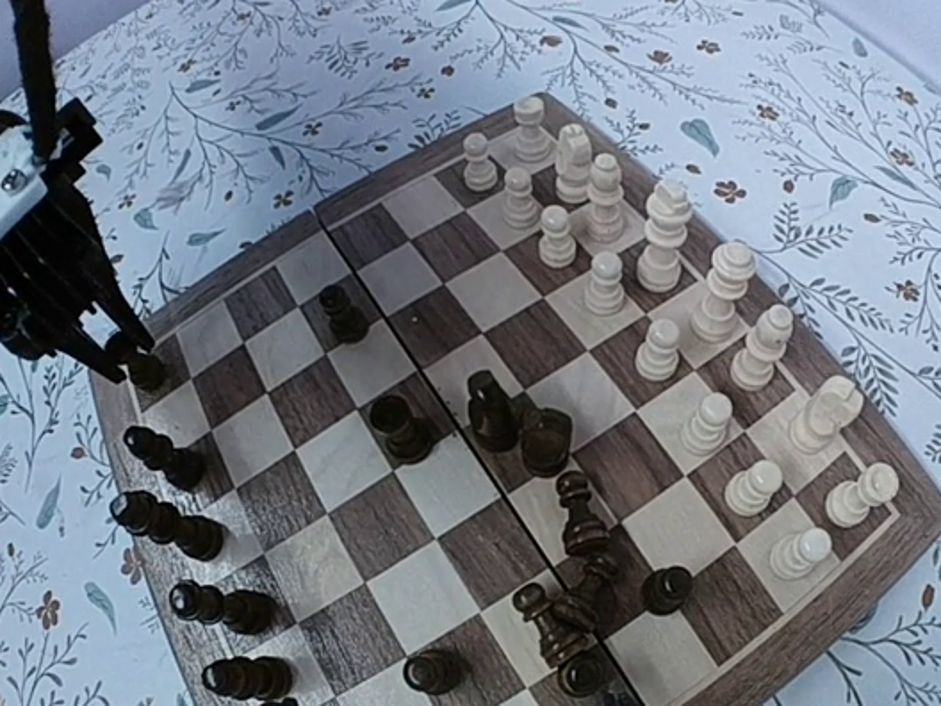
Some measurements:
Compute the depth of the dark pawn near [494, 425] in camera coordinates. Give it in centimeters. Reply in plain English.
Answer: In this image, the depth of the dark pawn near [494, 425] is roughly 19.8 centimeters.
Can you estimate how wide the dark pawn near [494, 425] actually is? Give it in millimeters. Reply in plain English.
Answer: The real width of the dark pawn near [494, 425] is roughly 15 millimeters.
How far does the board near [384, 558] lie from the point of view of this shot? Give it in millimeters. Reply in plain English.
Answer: From the viewpoint of this photo, the board near [384, 558] is 212 millimeters away.
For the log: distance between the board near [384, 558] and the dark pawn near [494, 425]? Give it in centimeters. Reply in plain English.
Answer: The 3D distance between the board near [384, 558] and the dark pawn near [494, 425] comes to 6.2 centimeters.
